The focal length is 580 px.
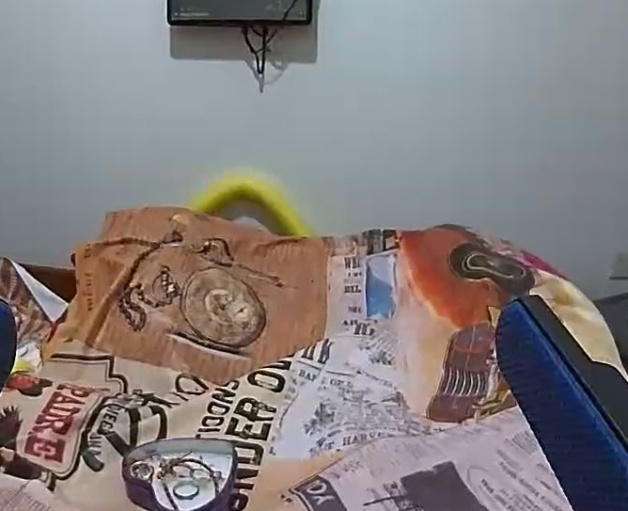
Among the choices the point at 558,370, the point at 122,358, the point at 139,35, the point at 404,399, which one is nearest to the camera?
the point at 558,370

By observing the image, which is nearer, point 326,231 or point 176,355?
point 176,355

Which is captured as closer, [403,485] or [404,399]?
[403,485]

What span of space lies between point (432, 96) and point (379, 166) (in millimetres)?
246

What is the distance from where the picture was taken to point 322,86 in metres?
1.538

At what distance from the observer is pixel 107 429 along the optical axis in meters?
0.533

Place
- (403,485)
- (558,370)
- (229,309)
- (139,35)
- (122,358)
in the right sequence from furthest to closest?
1. (139,35)
2. (229,309)
3. (122,358)
4. (403,485)
5. (558,370)

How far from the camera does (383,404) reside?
0.609m

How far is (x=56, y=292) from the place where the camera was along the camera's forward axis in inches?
43.69

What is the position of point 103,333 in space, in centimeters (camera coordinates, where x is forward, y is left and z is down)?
(75.0, 28.0, 11.3)

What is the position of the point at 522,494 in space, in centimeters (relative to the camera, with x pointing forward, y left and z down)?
(44.3, -17.7, 20.8)

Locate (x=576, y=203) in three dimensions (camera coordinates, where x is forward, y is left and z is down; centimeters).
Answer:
(163.7, -80.1, -12.5)

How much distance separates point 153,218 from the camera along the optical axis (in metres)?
0.926

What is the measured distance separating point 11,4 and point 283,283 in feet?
4.223

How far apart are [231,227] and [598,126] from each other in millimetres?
1171

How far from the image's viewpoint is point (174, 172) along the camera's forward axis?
5.404 feet

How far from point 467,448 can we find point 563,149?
1.314 meters

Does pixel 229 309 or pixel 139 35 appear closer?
pixel 229 309

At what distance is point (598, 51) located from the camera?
4.809ft

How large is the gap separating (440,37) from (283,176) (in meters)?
0.589

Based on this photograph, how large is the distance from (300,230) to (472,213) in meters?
0.505

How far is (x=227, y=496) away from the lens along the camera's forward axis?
1.465 ft

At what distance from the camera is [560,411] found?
0.089 m
